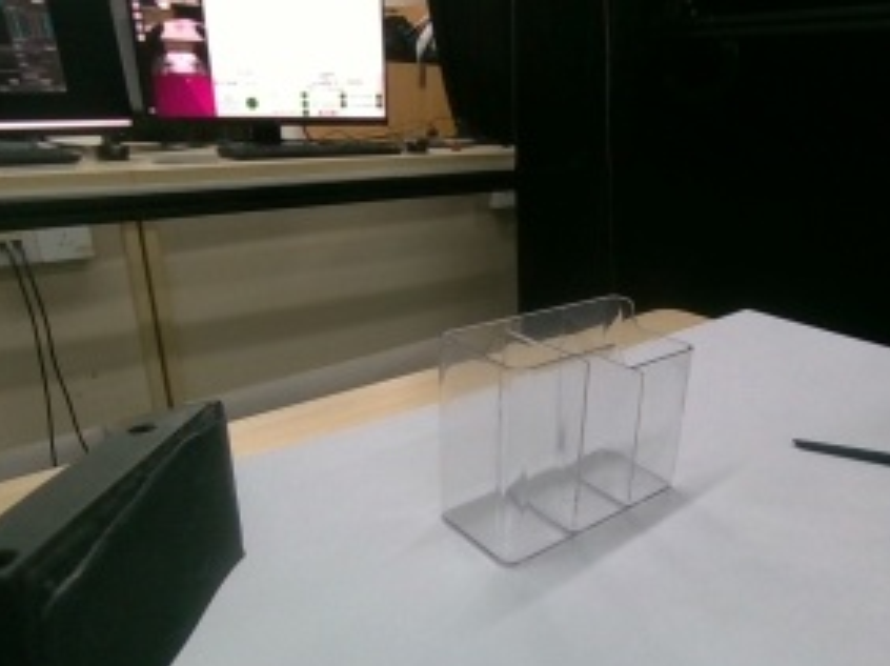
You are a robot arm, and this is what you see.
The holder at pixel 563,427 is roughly 13.7 cm across.
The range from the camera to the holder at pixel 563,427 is 31.7 cm.
